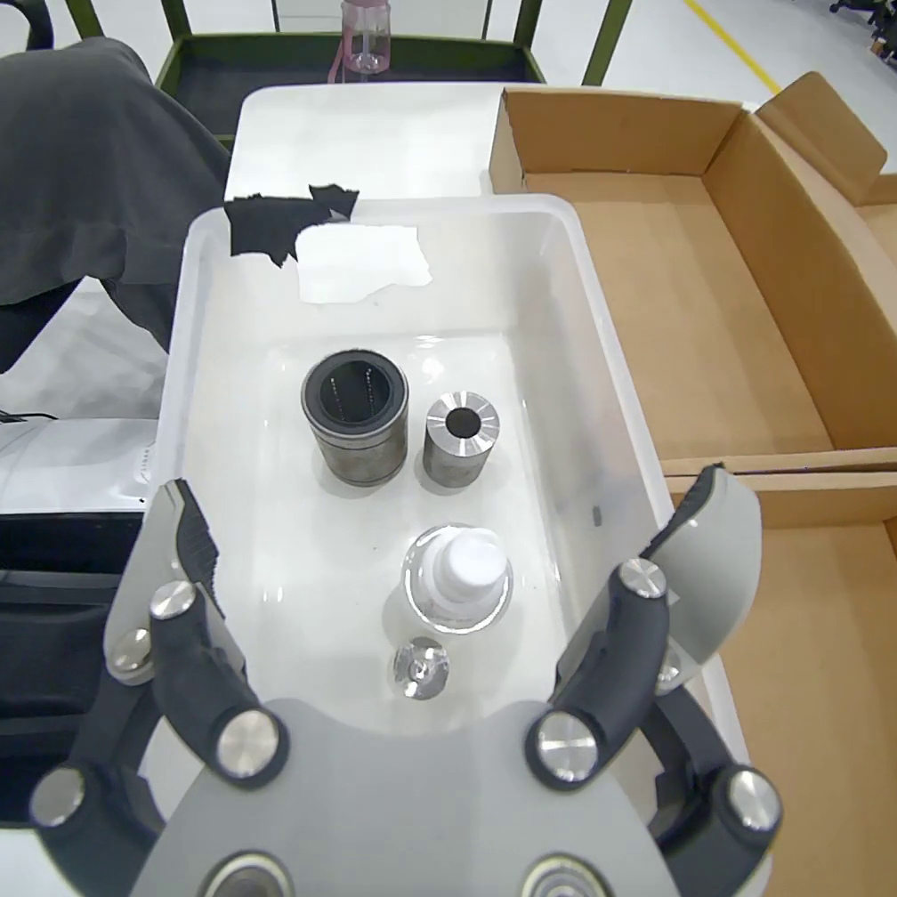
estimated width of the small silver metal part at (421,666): 1.0 inches
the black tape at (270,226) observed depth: 8.6 inches
